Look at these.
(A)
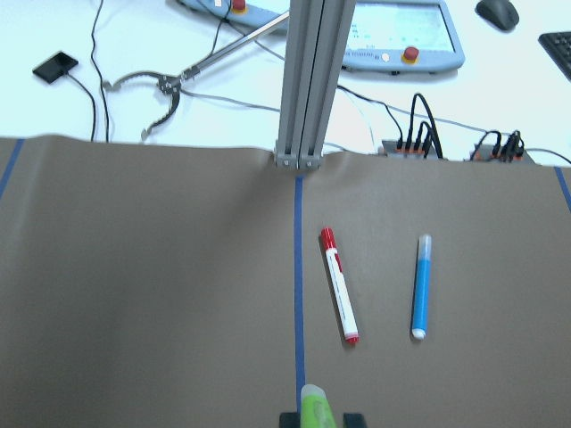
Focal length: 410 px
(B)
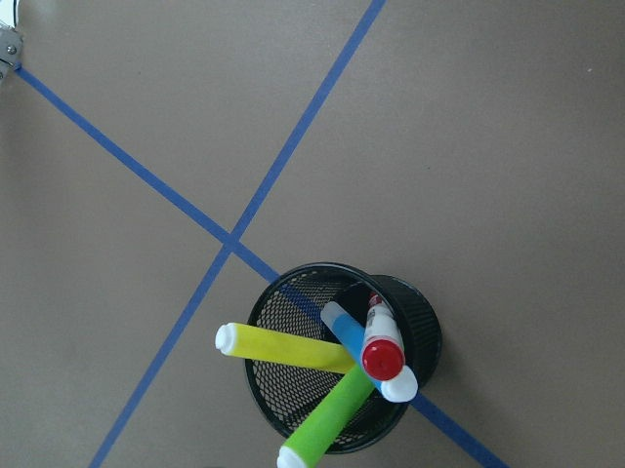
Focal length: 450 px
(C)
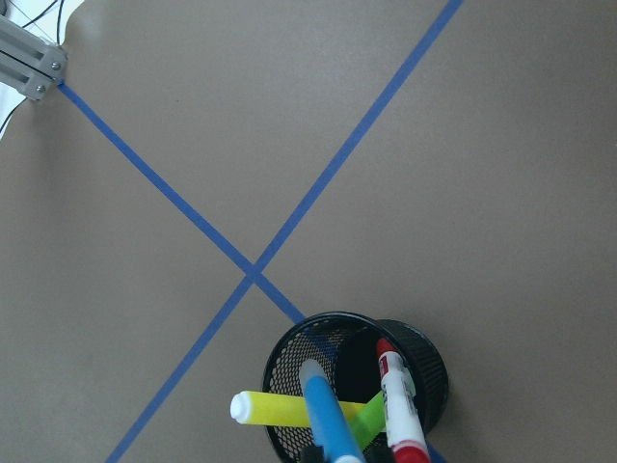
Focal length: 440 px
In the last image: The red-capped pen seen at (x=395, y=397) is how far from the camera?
0.203m.
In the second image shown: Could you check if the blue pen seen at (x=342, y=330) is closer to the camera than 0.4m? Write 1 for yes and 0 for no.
1
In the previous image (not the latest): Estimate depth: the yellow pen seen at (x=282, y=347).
0.230m.
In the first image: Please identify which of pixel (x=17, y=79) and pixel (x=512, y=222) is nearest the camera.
Pixel (x=512, y=222).
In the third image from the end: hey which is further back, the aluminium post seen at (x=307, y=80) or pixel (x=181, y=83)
Pixel (x=181, y=83).
